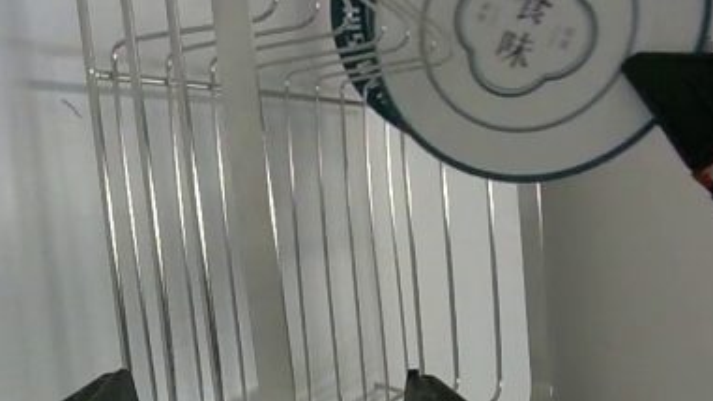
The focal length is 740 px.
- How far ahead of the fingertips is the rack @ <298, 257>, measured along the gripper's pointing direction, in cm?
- 21.7 centimetres.
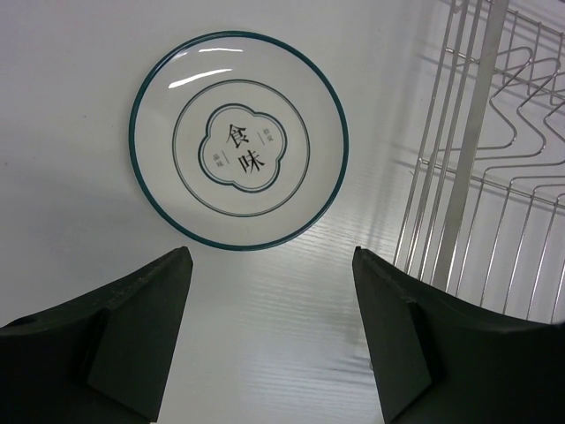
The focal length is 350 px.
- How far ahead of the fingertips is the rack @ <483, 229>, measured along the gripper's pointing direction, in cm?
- 13.3 centimetres.
